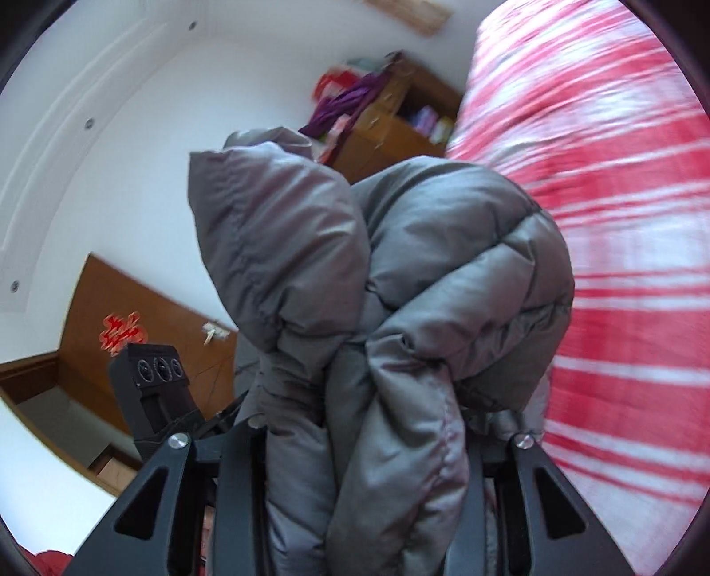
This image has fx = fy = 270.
Question: I need the depth offset of the spot at pixel (317,91) relative to the spot at pixel (210,171), please. Give it in centimeters. A rough figure will do.
Answer: 165cm.

Question: What's the length of the vector from the spot at pixel (285,197) to the spot at pixel (448,345) (centimeters)? A rough figure will do.
Answer: 7cm.

Question: camera to the spot at pixel (530,444) distance pls
Give it in centimeters. A rough figure will do.
Answer: 6cm.

Question: In this picture, how far from the camera is the spot at pixel (241,476) (centimeters)? A rough figure will do.
Answer: 6cm.

Question: Judging from the image, how far is the spot at pixel (317,91) from the spot at pixel (210,171) (centimeters)? A rough figure will do.
Answer: 237cm.

Question: For this image, is the spot at pixel (448,345) less than 3cm away from the camera? Answer yes or no.
Answer: No.

